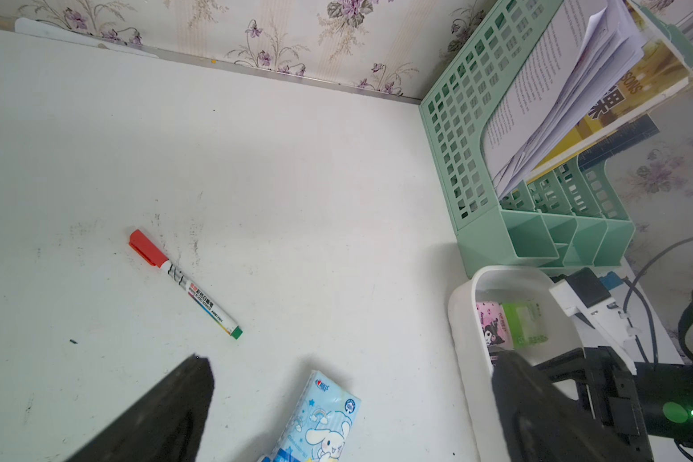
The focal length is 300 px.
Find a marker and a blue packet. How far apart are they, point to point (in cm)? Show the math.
Marker: pixel (142, 245), depth: about 29.5 cm
Blue packet: pixel (320, 425), depth: about 26.9 cm
Gap across the image: about 23.2 cm
Depth gap = 29.5 - 26.9 = 2.6 cm
Total distance = sqrt(gap across the image^2 + depth gap^2) = sqrt(23.2^2 + 2.6^2) = 23.3 cm
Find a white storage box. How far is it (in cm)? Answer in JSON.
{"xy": [500, 284], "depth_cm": 41.9}
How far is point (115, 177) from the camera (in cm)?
32.3
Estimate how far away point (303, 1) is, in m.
0.43
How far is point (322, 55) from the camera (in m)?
0.51
